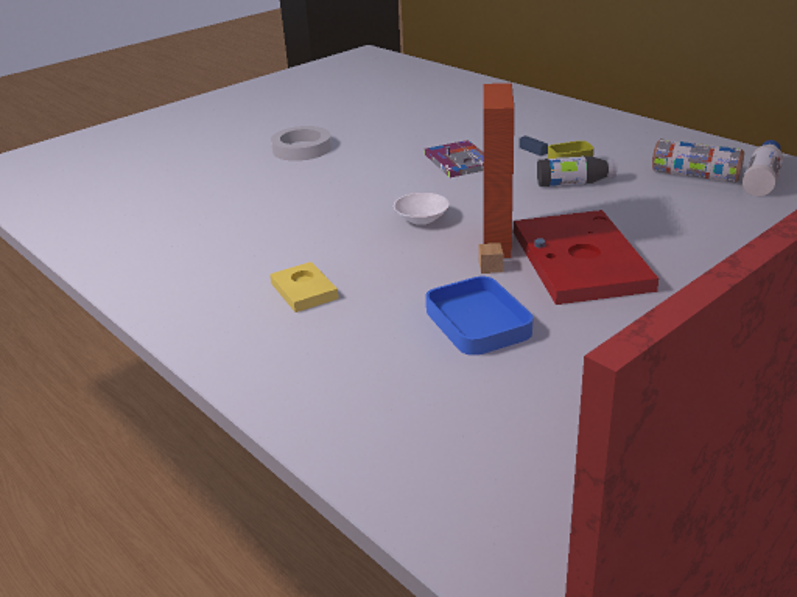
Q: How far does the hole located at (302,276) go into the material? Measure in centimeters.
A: approximately 0.9 cm
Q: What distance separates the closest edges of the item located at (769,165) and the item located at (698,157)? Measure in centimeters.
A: approximately 0.9 cm
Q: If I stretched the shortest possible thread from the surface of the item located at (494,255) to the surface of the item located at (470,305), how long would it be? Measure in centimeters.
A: approximately 4.4 cm
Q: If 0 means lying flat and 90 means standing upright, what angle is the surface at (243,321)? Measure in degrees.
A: approximately 0 deg
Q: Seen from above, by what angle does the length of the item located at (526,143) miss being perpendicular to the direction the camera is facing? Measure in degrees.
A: approximately 53 deg
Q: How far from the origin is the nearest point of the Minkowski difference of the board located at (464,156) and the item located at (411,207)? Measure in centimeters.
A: approximately 11.7 cm
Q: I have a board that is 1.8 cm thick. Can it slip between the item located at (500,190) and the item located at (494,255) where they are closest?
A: no
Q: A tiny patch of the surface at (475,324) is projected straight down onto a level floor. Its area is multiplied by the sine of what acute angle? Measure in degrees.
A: approximately 90 deg
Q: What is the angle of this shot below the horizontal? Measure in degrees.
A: approximately 32 deg
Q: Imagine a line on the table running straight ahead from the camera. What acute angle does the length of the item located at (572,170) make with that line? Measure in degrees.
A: approximately 90 deg
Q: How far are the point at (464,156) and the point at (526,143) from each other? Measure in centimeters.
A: approximately 11.8 cm
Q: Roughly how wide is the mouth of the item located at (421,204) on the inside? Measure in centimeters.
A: approximately 8.0 cm
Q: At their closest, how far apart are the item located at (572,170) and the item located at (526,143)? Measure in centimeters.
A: approximately 9.6 cm
